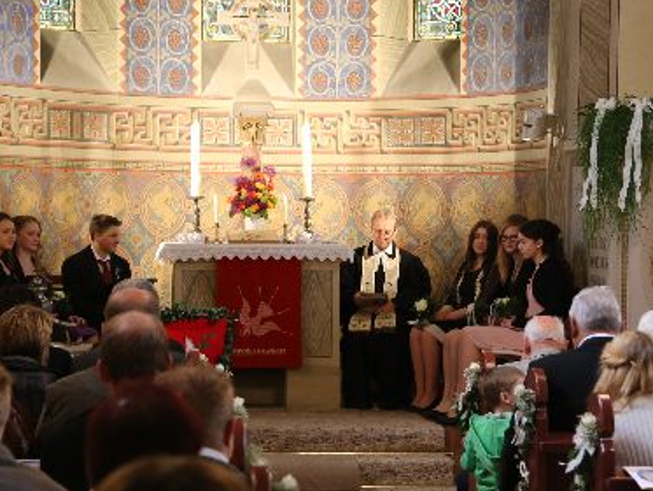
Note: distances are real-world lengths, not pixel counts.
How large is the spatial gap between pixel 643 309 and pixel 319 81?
4618mm

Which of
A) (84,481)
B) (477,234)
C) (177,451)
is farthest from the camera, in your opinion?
(477,234)

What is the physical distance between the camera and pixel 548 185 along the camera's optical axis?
12837 mm

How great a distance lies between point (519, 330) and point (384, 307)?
4.97 ft

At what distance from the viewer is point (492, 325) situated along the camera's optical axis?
11.7 metres

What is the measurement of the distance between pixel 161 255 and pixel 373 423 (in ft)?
6.32

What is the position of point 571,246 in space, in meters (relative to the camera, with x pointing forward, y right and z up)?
(12.15, 1.81, -0.01)

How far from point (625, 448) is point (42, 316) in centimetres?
243

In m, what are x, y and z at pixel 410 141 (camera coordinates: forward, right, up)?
(14.25, 0.72, 0.90)

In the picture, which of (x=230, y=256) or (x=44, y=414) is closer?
(x=44, y=414)

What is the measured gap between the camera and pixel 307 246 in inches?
467

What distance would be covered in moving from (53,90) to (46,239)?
4.11 feet

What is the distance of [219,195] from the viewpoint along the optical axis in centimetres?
1422

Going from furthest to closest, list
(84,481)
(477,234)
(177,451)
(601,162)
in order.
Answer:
(477,234), (601,162), (84,481), (177,451)

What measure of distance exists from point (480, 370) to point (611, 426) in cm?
229

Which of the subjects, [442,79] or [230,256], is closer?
[230,256]

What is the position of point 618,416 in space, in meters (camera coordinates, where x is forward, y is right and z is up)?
(5.70, 1.01, -0.59)

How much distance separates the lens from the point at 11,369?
6391mm

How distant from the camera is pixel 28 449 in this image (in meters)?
5.98

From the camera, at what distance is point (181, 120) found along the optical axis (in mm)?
14243

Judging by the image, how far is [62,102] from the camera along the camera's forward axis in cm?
1388

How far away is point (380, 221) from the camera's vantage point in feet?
42.5

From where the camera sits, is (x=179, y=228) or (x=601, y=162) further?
(x=179, y=228)
